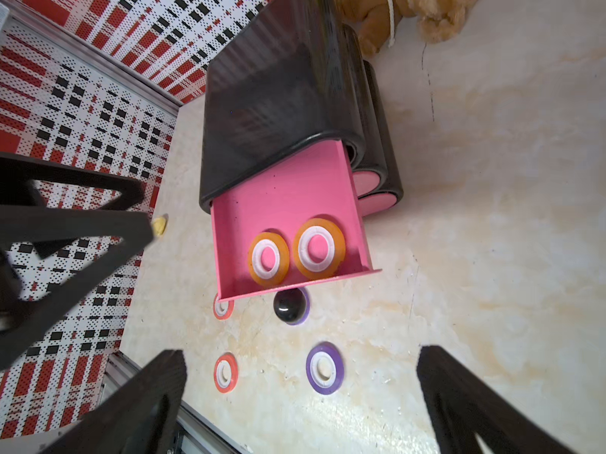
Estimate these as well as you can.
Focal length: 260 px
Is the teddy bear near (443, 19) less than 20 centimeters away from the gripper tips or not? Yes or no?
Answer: no
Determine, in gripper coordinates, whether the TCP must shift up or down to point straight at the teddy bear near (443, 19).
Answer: up
